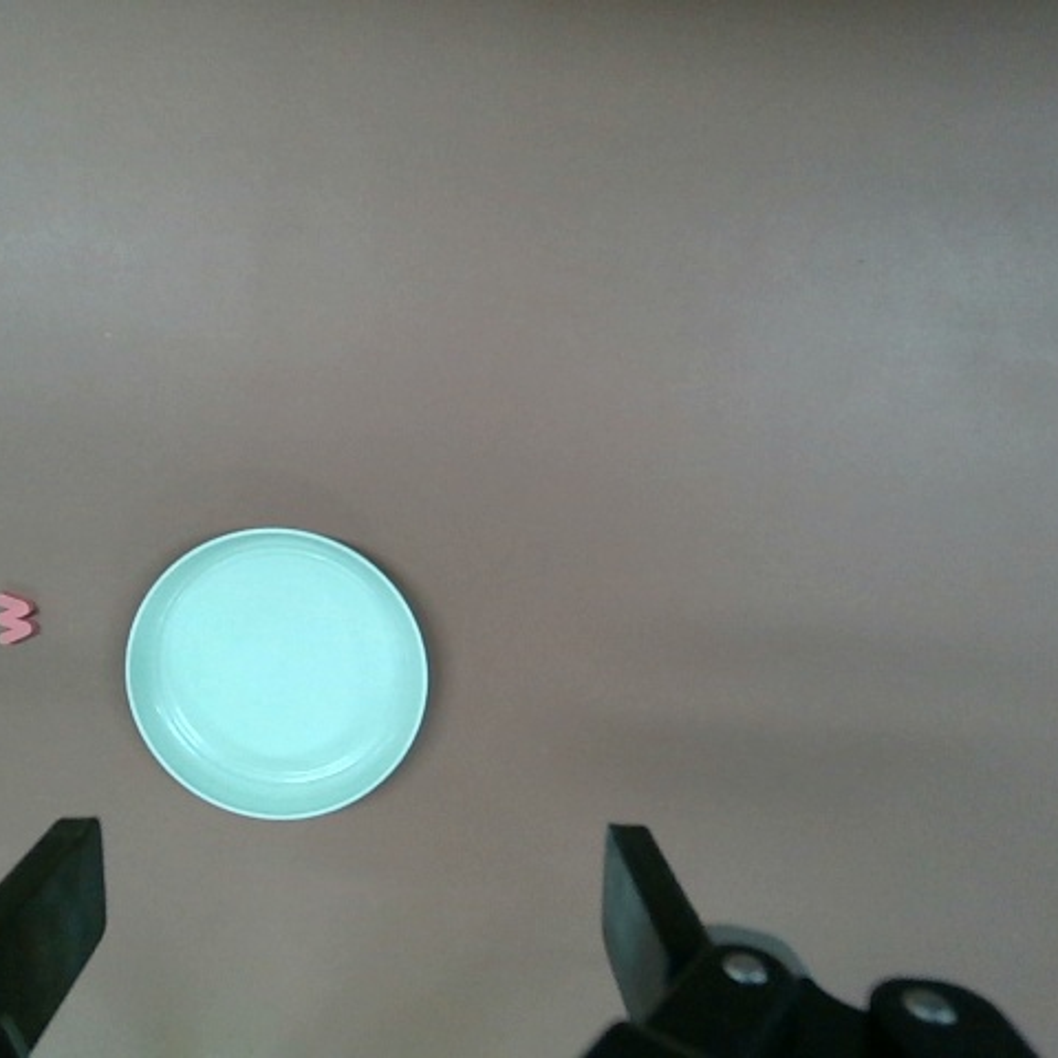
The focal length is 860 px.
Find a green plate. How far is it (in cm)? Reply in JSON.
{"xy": [276, 673], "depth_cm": 58.1}
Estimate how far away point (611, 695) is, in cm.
57.7
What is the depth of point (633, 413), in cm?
54.7
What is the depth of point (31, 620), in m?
0.58
